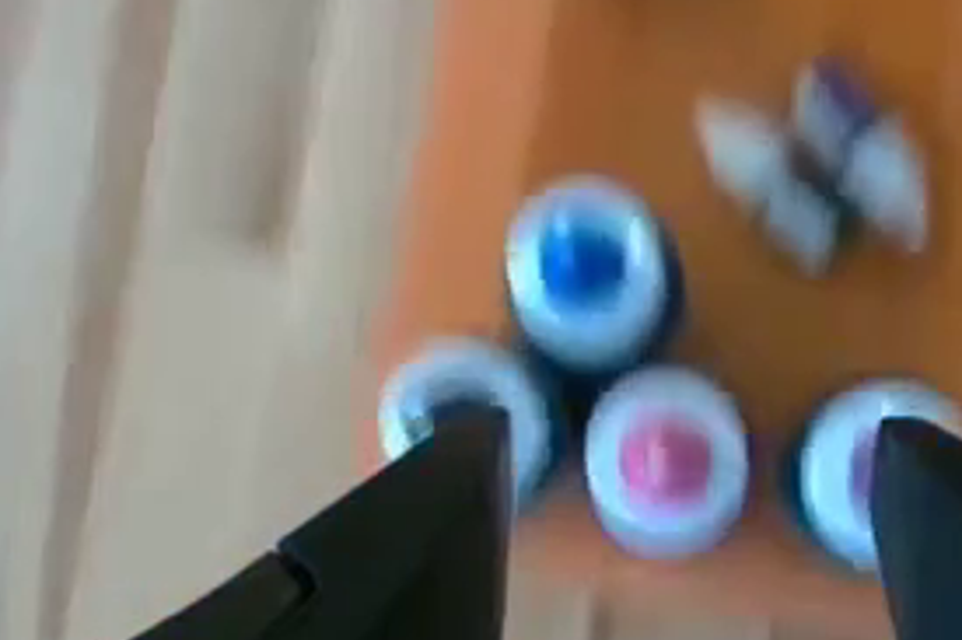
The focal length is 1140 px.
**Would you mind estimating how wide the white cap @ column 666, row 442 is? [cm] Round it. Digits only.**
3

**What's the distance to the white cap @ column 666, row 442 from the camera position? [cm] Round it. Digits only.**
19

